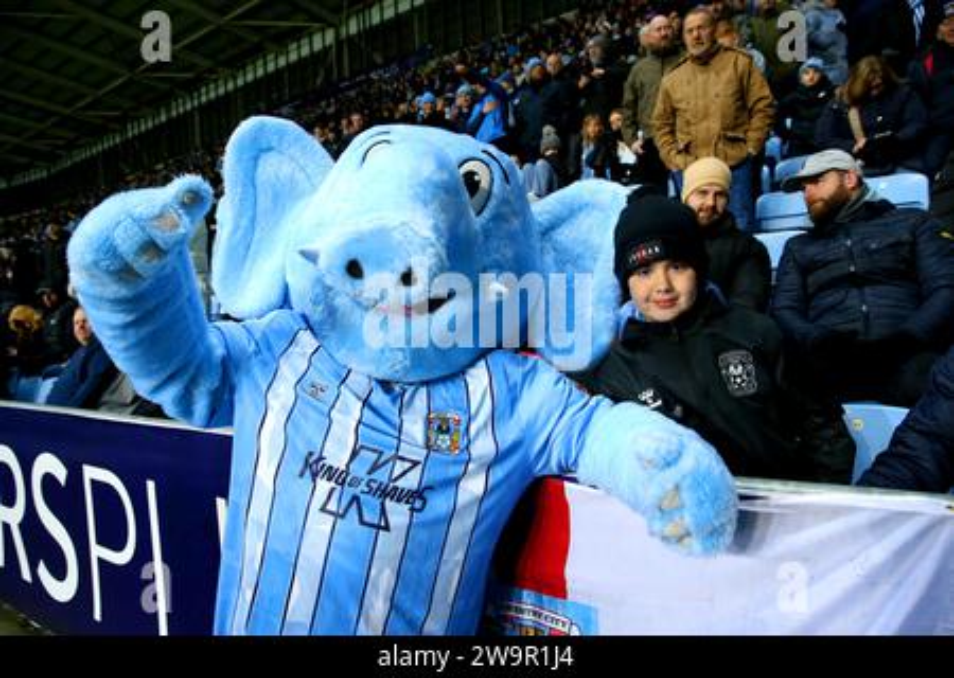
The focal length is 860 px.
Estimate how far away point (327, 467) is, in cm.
157.0
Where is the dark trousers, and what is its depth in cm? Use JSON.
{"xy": [866, 378], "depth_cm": 292.3}
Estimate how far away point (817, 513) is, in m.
1.401
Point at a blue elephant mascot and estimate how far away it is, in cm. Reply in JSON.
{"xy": [386, 371], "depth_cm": 158.2}
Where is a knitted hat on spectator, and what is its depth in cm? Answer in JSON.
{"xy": [656, 236], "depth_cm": 203.5}
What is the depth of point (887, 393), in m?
2.819
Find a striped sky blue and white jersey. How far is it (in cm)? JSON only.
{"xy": [378, 482], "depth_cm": 154.4}
